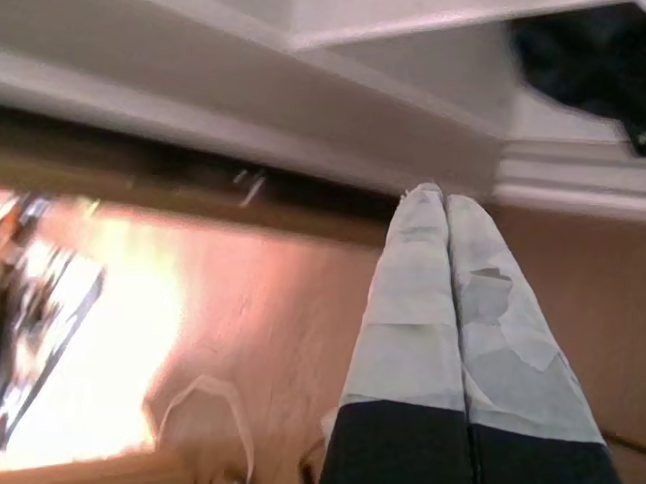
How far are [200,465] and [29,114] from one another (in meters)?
1.370

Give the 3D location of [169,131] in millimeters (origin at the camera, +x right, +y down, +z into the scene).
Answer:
(-175, -127, 692)

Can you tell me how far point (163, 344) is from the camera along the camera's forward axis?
6.845ft

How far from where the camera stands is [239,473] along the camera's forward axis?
1.627m

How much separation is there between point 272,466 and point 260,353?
29.1 cm

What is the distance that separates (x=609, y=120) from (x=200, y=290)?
4.624ft

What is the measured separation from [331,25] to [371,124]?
0.704 ft

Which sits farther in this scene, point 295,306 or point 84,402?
point 84,402

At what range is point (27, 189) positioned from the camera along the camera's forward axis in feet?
2.205

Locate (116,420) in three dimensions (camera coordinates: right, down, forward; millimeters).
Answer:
(-786, 686, 2323)

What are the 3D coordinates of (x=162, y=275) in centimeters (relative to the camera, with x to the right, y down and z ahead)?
(-56.7, 12.2, 215.7)

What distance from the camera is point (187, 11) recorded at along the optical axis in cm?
61.8

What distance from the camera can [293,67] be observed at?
711mm

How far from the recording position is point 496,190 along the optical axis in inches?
38.52

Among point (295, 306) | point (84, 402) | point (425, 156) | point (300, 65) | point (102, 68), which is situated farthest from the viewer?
point (84, 402)

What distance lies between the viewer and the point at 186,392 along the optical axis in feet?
6.276

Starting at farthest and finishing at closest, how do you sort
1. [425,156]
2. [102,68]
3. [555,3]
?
[425,156]
[102,68]
[555,3]

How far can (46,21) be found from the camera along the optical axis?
1.831 feet

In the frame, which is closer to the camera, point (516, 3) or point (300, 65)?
point (516, 3)

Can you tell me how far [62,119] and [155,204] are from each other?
14.3cm

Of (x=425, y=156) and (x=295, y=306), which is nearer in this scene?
(x=425, y=156)

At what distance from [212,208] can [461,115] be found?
0.399m

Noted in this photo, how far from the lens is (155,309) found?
217.6 cm
